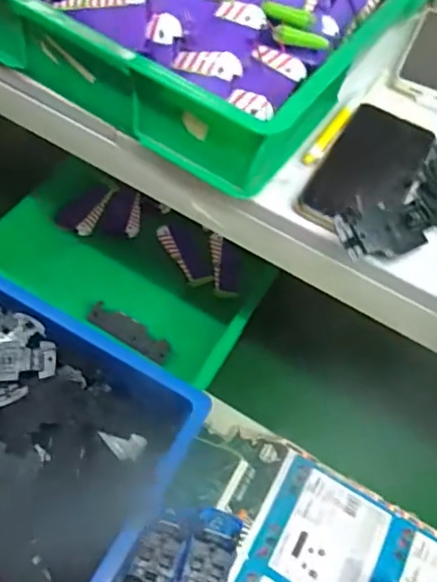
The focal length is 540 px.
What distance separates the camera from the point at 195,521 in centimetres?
60.4

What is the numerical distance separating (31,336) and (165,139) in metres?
0.31

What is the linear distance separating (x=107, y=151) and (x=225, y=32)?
0.485 ft

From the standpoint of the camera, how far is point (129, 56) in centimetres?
40.1

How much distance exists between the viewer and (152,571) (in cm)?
58.1

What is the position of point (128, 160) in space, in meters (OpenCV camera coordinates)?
(-0.083, -0.119, 0.493)

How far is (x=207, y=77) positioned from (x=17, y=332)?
381 millimetres

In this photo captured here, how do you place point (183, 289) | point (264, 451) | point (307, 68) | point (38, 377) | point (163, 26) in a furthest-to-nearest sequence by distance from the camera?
point (183, 289), point (264, 451), point (38, 377), point (307, 68), point (163, 26)

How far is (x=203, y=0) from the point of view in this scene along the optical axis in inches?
16.65

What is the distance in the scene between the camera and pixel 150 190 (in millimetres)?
507

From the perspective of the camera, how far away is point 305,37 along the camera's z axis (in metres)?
0.44

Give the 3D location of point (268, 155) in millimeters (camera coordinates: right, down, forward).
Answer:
(40, -114, 463)

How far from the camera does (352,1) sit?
50.6 cm

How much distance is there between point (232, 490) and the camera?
671 millimetres

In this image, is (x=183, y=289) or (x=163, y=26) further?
(x=183, y=289)

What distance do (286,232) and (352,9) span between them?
0.22 meters

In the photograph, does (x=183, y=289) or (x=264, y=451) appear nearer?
(x=264, y=451)

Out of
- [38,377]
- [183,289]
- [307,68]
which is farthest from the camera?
[183,289]

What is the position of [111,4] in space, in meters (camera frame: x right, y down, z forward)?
(-0.082, -0.217, 0.410)

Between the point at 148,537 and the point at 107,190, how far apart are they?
0.52 meters

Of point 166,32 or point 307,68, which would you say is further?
point 307,68

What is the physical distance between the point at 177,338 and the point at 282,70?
0.43m

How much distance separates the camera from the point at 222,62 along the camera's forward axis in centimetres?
41.4
